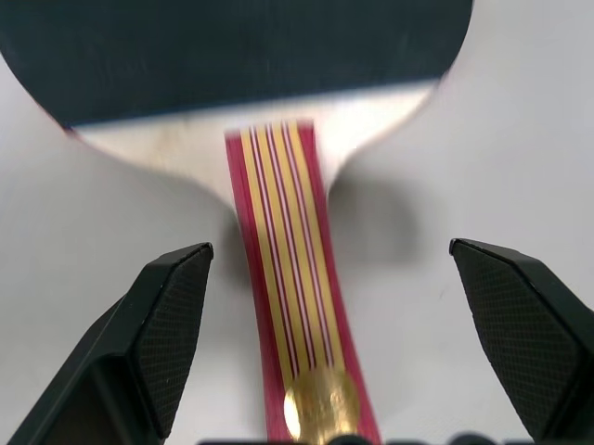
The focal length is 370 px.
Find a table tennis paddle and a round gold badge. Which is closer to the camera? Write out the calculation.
Table tennis paddle: pixel (264, 92), depth ≈ 12.6 cm
Round gold badge: pixel (322, 410), depth ≈ 8.9 cm
Depths: 8.9 < 12.6
Closer: round gold badge
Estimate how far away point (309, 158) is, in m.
0.115
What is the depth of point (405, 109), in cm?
13.8
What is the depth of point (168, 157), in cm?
11.9
